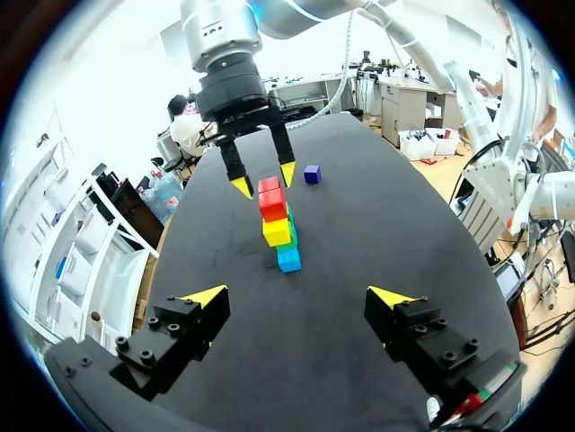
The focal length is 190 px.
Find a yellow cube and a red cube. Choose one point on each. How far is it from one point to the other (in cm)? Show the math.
Yellow cube: at (276, 231), depth ≈ 24.4 cm
Red cube: at (272, 200), depth ≈ 23.9 cm
Difference in the image plane ≈ 4.0 cm
Depth difference = 24.4 - 23.9 = 0.5 cm
Total distance = sqrt(difference in the image plane^2 + depth difference^2) = sqrt(4.0^2 + 0.5^2) = 4.0 cm
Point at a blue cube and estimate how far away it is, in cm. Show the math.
Position in the image: (288, 256)
Edge pixels: (277, 262), (300, 258)
Span in pixels = sqrt((300 - 277)^2 + (262 - 258)^2) = 23 px
True span ≈ 3.4 cm
Depth = focal length * true span / span in pixels = 190 * 3.4 / 23 = 28.1 cm
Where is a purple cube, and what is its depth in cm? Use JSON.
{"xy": [312, 175], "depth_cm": 41.9}
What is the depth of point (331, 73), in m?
2.185
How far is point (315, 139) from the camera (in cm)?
59.7
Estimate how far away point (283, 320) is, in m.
0.244
